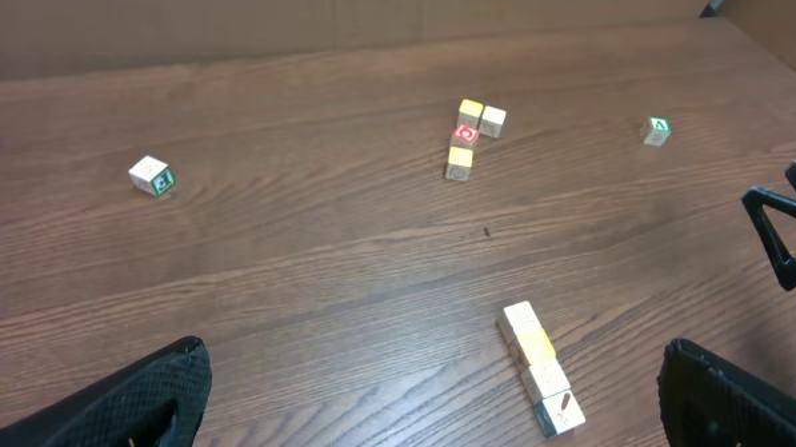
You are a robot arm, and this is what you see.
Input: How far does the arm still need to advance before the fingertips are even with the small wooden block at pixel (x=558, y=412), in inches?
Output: 7.7 in
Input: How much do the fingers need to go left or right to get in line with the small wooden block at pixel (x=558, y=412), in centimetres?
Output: right by 11.7 cm
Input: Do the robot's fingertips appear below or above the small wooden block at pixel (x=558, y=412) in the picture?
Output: above
